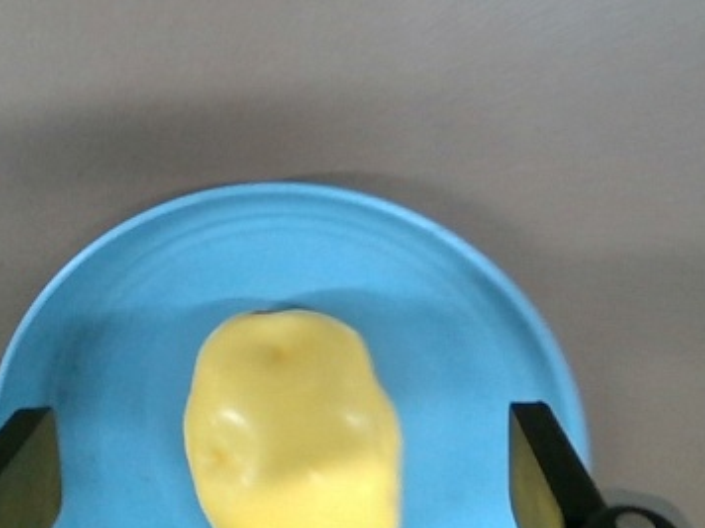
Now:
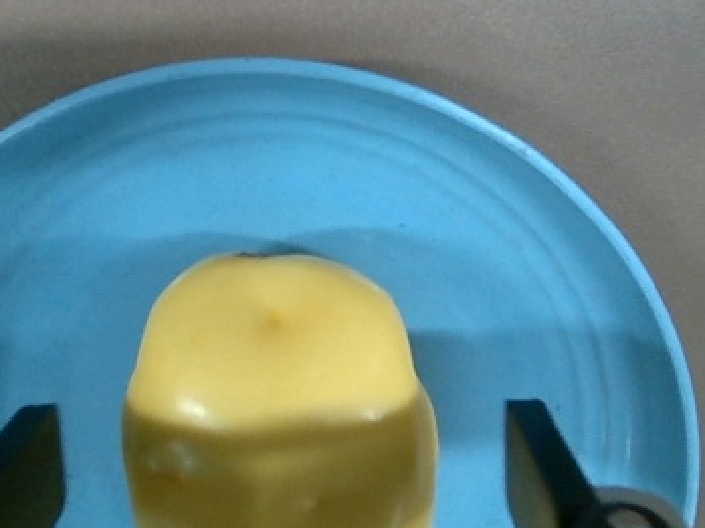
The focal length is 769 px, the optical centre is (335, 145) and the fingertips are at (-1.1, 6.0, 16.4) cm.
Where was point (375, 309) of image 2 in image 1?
[349, 346]
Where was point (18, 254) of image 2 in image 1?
[107, 318]
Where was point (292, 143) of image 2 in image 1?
[288, 234]
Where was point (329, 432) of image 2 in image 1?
[321, 425]
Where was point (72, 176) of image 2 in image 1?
[140, 265]
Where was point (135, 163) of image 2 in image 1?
[183, 253]
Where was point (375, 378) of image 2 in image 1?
[351, 392]
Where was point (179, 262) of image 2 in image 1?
[216, 317]
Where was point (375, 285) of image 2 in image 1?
[348, 328]
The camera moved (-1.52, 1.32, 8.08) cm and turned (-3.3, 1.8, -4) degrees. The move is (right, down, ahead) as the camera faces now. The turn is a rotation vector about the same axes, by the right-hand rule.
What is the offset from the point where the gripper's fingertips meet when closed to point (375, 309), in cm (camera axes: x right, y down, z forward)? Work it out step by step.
Same point in image 1: (349, 346)
Lens distortion: small
With the camera's turn undone = (349, 346) rotated by (3.3, -1.8, 4) degrees = (312, 299)
Shift in x = 312 - 375 = -63 px
Pixels from centre = 312 - 335 = -23 px
Depth = (focal length * move right - pixels from centre * move ahead) / shift = (769 * (-1.52) - (-23) * 8.08) / (-63) = (-1168.88 - (-185.84)) / (-63) = -983.04 / (-63) = 15.6 cm
Right of the camera = (x - centre x) * depth / focal length = (375 - 335) * 15.6 / 769 = 0.8 cm
Down from the camera = (y - centre y) * depth / focal length = (309 - 145) * 15.6 / 769 = 3.3 cm
Offset = (right, down, depth) - fingertips = (0.8, 3.3, 15.6) - (-1.1, 6.0, 16.4) = (1.9, -2.7, -0.8) cm
If I closed now, would that point be between the fingertips? no
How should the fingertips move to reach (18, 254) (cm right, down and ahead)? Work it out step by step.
Same point in image 1: (107, 318)
Lens distortion: small
With the camera's turn undone = (107, 318) rotated by (3.3, -1.8, 4) degrees = (73, 256)
Shift in x = 73 - 18 = 55 px
Pixels from centre = 73 - 335 = -262 px
Depth = (focal length * move right - pixels from centre * move ahead) / shift = (769 * (-1.52) - (-262) * 8.08) / 55 = (-1168.88 - (-2116.96)) / 55 = 948.08 / 55 = 17.2 cm
Right of the camera = (x - centre x) * depth / focal length = (18 - 335) * 17.2 / 769 = -7.1 cm
Down from the camera = (y - centre y) * depth / focal length = (254 - 145) * 17.2 / 769 = 2.4 cm
Offset = (right, down, depth) - fingertips = (-7.1, 2.4, 17.2) - (-1.1, 6.0, 16.4) = (-6.0, -3.6, 0.8) cm
If I closed now, would that point be between the fingertips? no
